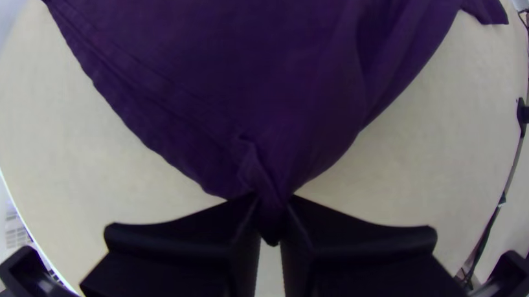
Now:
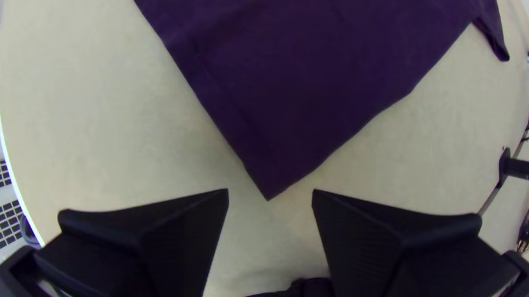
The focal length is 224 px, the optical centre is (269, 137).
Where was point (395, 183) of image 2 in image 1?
[440, 191]
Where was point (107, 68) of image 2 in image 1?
[148, 198]
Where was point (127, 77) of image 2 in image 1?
[176, 202]
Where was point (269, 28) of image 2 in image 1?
[296, 108]
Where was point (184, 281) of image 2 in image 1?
on the gripper
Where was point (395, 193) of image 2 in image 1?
[441, 198]
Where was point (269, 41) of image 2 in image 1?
[302, 122]
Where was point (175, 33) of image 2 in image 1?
[205, 146]
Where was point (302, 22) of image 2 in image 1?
[324, 87]
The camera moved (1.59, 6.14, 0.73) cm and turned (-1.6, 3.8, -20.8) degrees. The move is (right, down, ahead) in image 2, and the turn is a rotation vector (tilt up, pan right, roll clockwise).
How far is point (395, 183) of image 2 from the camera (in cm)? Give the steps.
Same point in image 1: (440, 191)
Lens distortion: too large to triangulate
Estimated depth ≈ 17.1 cm
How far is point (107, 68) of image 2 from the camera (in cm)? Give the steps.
Same point in image 1: (148, 198)
Lens distortion: too large to triangulate
Estimated depth ≈ 13.9 cm
